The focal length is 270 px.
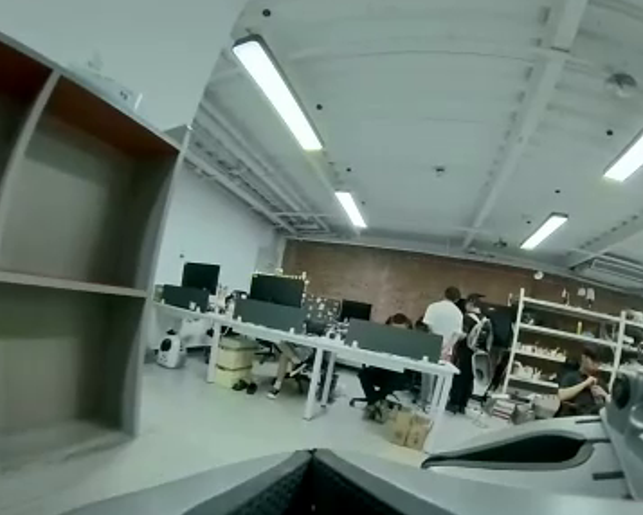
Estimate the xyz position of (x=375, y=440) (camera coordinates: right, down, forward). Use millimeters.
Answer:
(500, 1566, 2008)

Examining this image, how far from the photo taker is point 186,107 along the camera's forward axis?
61.7 centimetres

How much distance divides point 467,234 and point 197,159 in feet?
13.722

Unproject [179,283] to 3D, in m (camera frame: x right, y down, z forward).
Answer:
(-2.023, 0.315, 3.594)

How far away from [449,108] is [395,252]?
284.6cm

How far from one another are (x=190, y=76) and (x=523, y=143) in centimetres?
252.4

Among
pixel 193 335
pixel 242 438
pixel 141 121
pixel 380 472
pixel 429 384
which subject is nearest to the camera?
pixel 380 472

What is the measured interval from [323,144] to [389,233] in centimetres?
265.9

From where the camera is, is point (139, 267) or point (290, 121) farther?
point (290, 121)

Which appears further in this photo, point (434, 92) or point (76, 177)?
point (434, 92)

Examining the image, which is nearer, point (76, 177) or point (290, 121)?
point (76, 177)

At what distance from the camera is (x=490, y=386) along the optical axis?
393.9 centimetres

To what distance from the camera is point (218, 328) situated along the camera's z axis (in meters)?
2.779

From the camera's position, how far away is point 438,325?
10.692 ft

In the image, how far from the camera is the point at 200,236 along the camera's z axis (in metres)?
3.941

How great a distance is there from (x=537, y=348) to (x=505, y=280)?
126.2cm

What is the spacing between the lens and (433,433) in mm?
1949

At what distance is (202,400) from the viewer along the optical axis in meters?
2.144

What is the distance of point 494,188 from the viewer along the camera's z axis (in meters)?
2.856

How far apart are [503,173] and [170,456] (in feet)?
10.782

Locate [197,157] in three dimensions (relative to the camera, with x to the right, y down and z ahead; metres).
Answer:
(-1.598, -1.369, 3.410)

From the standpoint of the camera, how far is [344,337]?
94.89 inches

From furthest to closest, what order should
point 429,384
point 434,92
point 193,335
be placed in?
point 193,335 → point 429,384 → point 434,92
